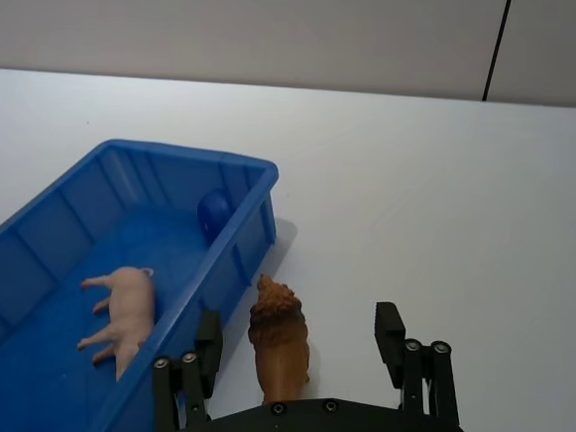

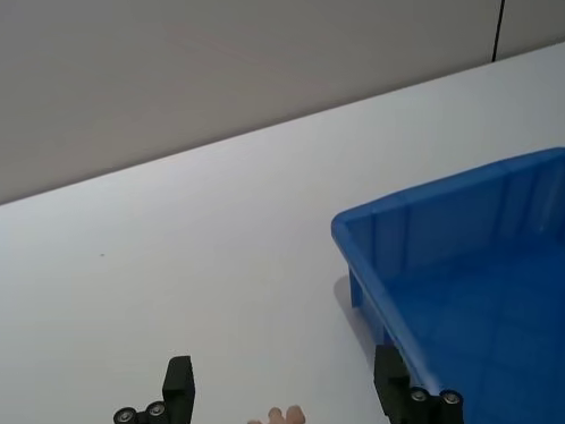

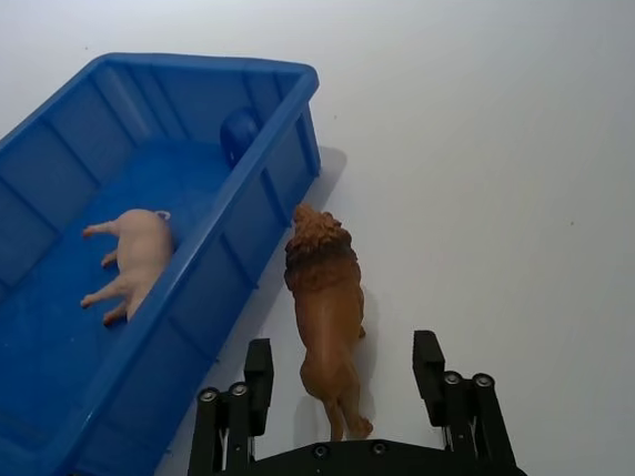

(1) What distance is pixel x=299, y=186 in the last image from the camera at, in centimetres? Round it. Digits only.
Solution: 29
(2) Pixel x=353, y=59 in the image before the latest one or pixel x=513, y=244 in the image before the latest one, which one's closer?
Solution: pixel x=513, y=244 in the image before the latest one
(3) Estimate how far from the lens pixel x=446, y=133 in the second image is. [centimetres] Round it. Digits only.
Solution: 47
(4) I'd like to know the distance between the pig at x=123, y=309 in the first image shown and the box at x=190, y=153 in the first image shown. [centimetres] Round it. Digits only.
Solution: 14
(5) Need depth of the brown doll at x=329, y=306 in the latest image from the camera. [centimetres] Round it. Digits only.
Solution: 18
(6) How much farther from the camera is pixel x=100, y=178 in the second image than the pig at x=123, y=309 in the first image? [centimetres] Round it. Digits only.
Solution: 23
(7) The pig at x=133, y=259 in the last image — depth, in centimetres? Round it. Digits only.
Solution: 25
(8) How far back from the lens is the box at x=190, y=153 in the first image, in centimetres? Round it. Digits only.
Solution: 33
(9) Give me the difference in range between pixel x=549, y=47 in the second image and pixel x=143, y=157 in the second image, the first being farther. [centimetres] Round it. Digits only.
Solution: 8
